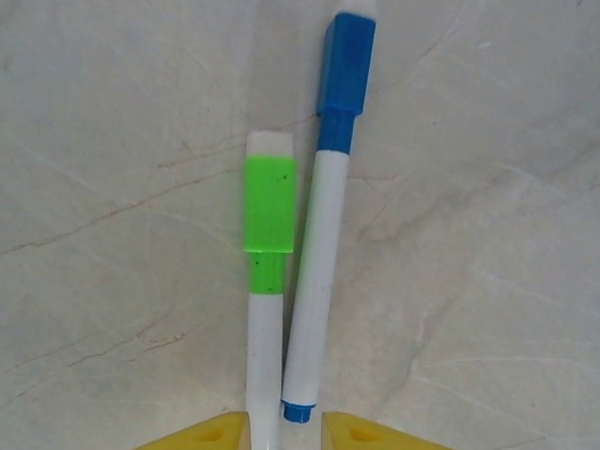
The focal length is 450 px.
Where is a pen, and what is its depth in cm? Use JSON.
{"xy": [270, 173], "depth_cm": 11.2}
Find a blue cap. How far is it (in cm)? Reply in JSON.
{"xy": [351, 32], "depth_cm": 11.3}
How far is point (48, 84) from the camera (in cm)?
11.0
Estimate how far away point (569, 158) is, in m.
0.144
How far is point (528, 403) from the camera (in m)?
0.145
